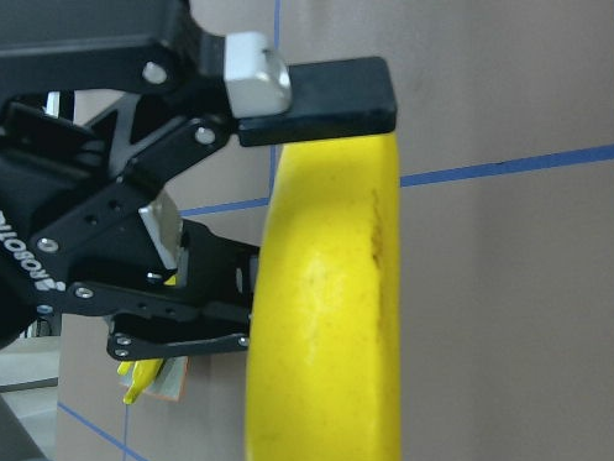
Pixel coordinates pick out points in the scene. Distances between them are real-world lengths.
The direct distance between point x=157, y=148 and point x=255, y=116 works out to 1.2 in.
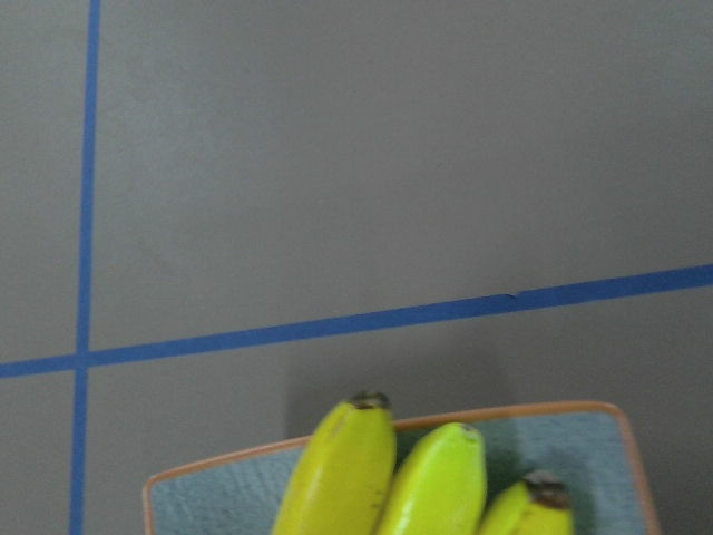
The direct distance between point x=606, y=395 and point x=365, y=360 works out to 4.8 in.
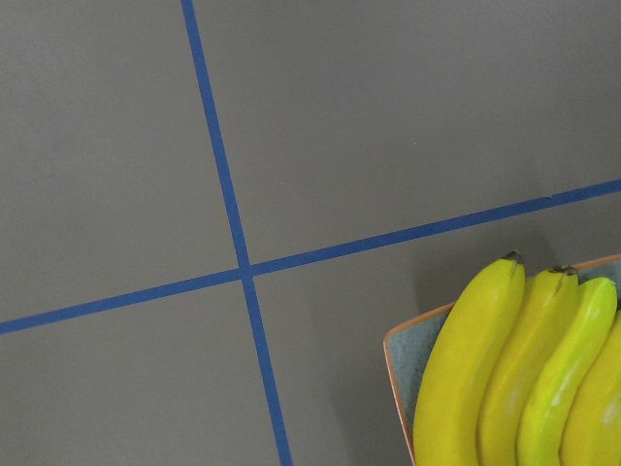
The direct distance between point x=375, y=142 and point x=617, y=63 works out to 8.8 in.
